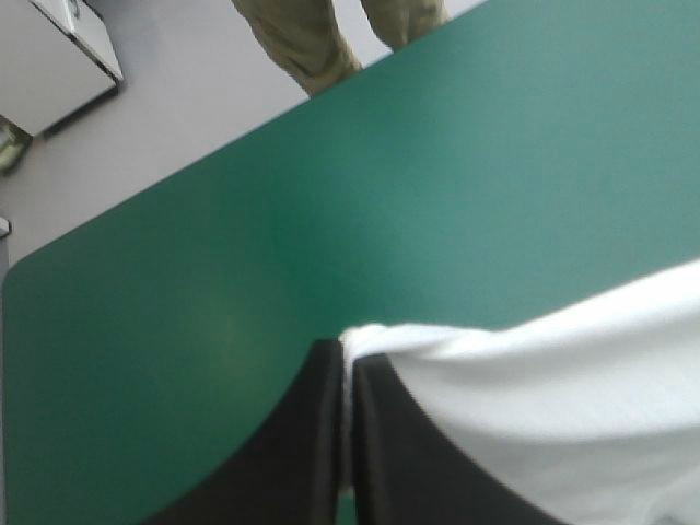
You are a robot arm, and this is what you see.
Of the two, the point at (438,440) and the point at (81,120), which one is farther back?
The point at (81,120)
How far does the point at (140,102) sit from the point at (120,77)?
16 centimetres
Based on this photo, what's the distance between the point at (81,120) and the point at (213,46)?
62 centimetres
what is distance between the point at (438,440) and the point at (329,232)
47 centimetres
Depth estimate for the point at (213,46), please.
212 centimetres
